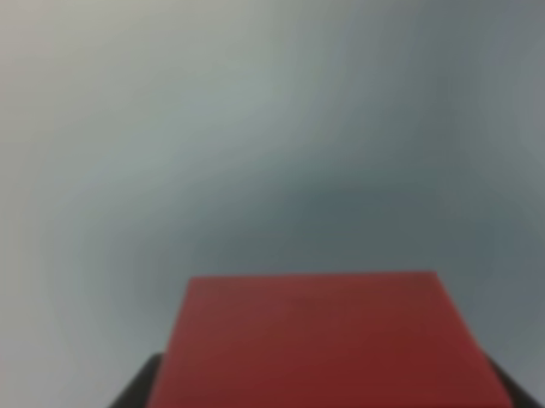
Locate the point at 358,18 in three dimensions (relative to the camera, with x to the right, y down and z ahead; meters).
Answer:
(0.020, -0.043, 0.167)

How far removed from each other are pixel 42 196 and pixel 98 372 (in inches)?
2.13

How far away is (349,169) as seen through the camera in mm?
182

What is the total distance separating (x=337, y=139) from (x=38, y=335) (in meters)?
0.094

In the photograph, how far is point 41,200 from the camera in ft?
0.585

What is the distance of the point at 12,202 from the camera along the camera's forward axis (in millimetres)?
178

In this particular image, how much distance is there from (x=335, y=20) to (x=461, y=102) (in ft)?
0.124

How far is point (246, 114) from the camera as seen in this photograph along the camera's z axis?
0.571 ft

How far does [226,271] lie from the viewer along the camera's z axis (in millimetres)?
191

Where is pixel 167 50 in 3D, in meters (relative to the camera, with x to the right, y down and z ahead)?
(-0.024, -0.035, 0.166)

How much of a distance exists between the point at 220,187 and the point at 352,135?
3.5 cm

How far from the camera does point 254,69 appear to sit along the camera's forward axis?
17.0cm

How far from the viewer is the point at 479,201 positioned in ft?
0.621

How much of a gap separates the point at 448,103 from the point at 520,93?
0.71 inches

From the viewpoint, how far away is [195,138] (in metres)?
0.175

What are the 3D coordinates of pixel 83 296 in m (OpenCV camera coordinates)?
(-0.050, 0.024, 0.190)

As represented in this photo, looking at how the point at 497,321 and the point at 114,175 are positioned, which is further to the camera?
the point at 497,321

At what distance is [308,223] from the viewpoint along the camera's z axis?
0.615ft

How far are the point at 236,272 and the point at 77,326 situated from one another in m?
0.045

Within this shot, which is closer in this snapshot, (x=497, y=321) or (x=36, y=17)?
(x=36, y=17)
